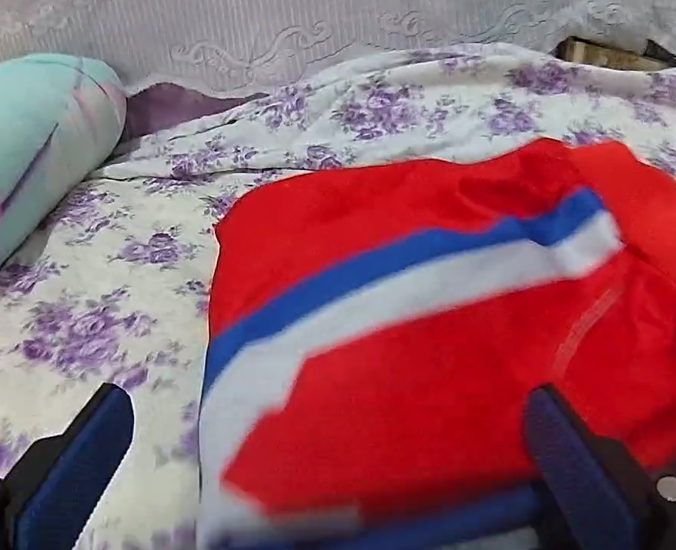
### Which of these is closer to the viewer: pixel column 166, row 227 or pixel column 355, row 524?
Pixel column 355, row 524

### I'd like to know the distance between pixel column 574, row 427 and pixel column 166, row 212. A rough figure will do.
About 31 cm

### Please compare pixel column 309, row 181 and pixel column 166, row 212 and say which is nearer to the camera.
Pixel column 309, row 181

### what is distance of pixel column 574, row 427 to the camera
A rough figure will do.
About 9 cm

### Check whether the distance from the camera to pixel column 386, row 152 exceeds 46 cm.
Nope

### What's the depth of pixel column 95, row 75 in this frame? A rough figure will do.
About 39 cm

### Quick check: how far is pixel column 309, row 181 from pixel column 95, row 75? A rough figure will do.
About 32 cm

